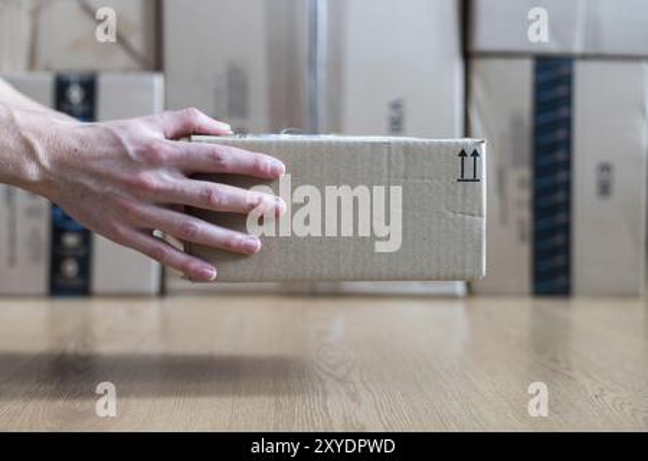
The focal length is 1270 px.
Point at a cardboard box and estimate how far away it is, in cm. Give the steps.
Location: (362, 211)
Endpoints: (195, 213), (483, 202)
Apparent size = √((483 - 195)² + (213 - 202)²) = 288 px
True size ≈ 21.5 cm
Distance = focal length × true size / apparent size = 1270 × 21.5 / 288 = 94.8 cm
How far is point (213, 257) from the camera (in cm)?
94.7
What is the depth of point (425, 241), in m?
0.951
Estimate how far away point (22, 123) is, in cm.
93.8
